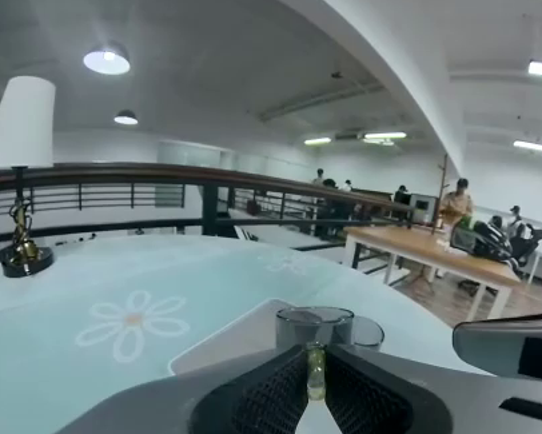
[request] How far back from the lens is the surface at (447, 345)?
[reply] About 0.19 meters from the camera.
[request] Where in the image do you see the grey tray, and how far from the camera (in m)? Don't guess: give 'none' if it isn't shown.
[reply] (230, 335), 0.20 meters
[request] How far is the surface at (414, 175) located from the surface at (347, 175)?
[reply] Around 1.97 meters.
